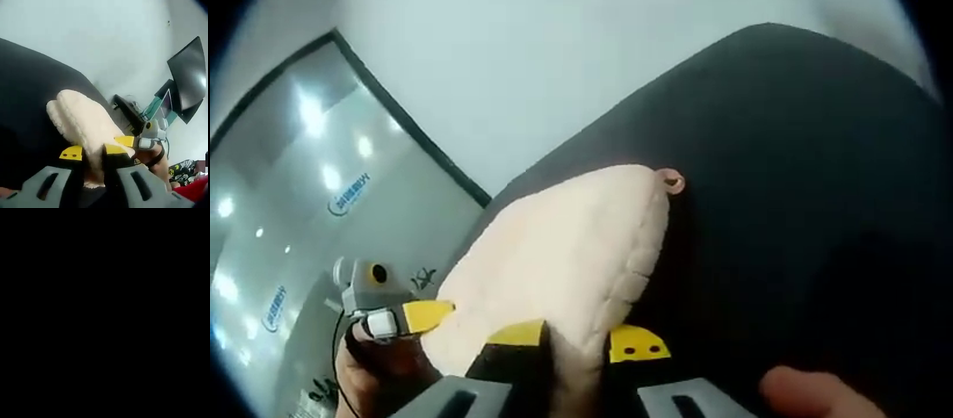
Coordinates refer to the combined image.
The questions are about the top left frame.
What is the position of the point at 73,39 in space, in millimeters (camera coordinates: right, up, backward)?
(-187, 423, -461)

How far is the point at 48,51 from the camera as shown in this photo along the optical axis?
432mm

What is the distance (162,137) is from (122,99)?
1018 mm

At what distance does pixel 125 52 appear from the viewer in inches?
28.92

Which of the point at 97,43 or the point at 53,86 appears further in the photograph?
the point at 97,43

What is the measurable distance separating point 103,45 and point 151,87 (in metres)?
1.27

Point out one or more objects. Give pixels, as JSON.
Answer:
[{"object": "black table", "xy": [7, 99]}, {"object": "cream towel", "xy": [80, 125]}]

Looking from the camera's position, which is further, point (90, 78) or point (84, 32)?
point (90, 78)

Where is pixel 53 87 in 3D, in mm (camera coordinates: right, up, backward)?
(-172, 58, -274)

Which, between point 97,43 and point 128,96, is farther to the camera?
point 128,96

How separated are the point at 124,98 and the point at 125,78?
38.6cm

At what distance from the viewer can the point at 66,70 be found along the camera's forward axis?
0.50 meters

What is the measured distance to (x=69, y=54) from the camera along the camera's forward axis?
534 mm

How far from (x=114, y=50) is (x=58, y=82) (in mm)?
572

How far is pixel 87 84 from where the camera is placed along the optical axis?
22.87 inches

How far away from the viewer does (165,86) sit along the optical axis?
0.86 m

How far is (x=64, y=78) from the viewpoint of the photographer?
1.284 feet

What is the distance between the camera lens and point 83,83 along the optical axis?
546 millimetres
